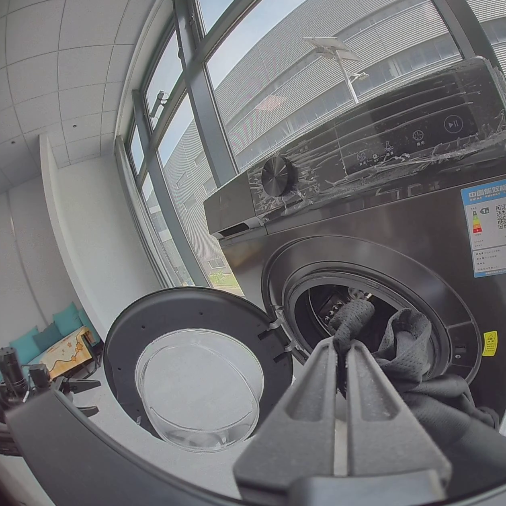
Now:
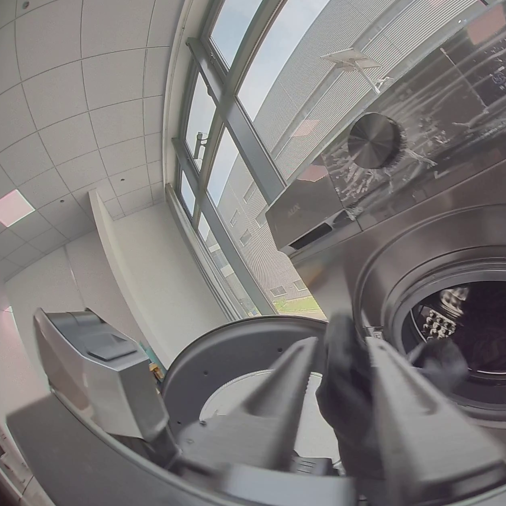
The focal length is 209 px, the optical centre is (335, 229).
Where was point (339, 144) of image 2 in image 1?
[259, 169]
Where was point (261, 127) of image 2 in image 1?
[223, 97]
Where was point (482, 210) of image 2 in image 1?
[341, 240]
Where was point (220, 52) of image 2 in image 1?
[201, 15]
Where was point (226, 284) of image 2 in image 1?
[163, 249]
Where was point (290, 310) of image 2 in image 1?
[224, 283]
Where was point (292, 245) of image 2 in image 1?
[221, 232]
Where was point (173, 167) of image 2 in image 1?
[127, 119]
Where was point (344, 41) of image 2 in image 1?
[317, 40]
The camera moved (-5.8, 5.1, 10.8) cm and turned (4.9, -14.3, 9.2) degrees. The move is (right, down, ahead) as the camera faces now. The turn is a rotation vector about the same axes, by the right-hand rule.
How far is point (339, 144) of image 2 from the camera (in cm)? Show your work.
Same point in image 1: (259, 169)
Lens distortion: small
With the camera's turn undone = (259, 169) rotated by (-4.9, 14.3, -9.2) degrees = (308, 199)
Parallax in y = 199 − 144 = 55 px
Pixels from centre = 199 − 229 = -30 px
Depth = (focal length × move down − pixels from centre × move ahead) / parallax = (209 × 5.1 − (-30) × 10.8) / 55 = (1065.9 − (-324)) / 55 = 1389.9 / 55 = 25.3 cm
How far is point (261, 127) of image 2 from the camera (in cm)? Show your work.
Same point in image 1: (223, 97)
Lens distortion: too large to triangulate
Depth ≈ 136.0 cm
